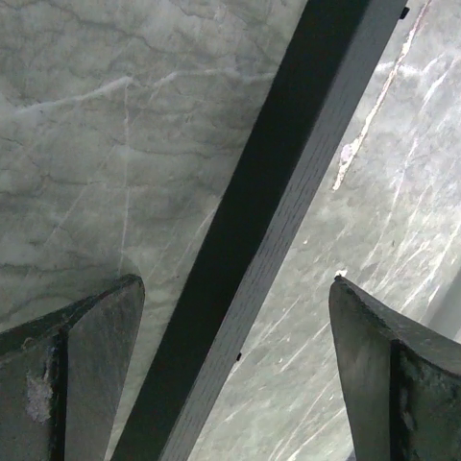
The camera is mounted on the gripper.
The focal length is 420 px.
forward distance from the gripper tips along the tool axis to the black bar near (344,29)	6 centimetres.
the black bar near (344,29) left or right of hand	Right.
